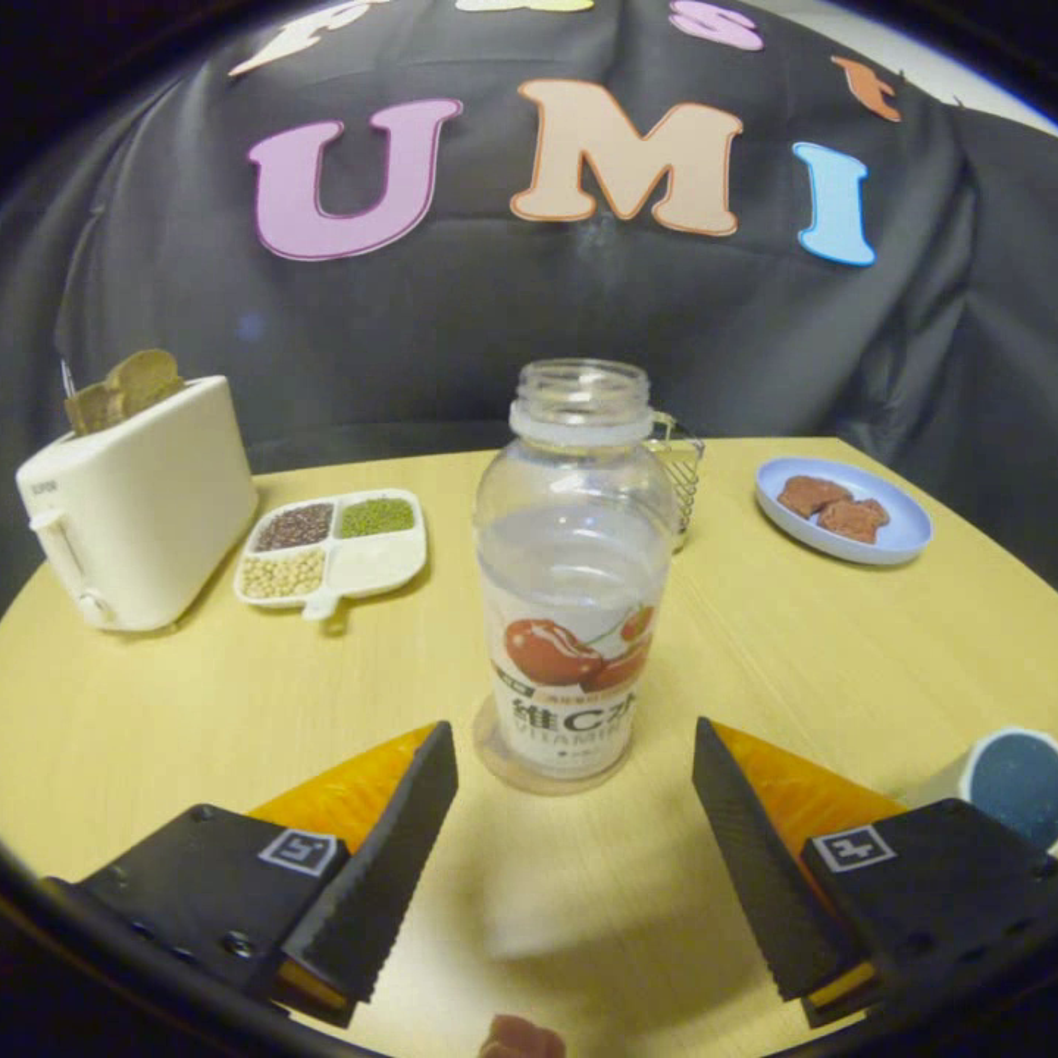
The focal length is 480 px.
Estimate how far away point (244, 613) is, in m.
0.28
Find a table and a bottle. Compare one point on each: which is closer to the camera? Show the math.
Table: pixel (813, 647), depth ≈ 29.2 cm
Bottle: pixel (575, 588), depth ≈ 12.5 cm
Compare the depths: 12.5 < 29.2
Answer: bottle
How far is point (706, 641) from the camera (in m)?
0.29
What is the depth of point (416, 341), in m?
0.54
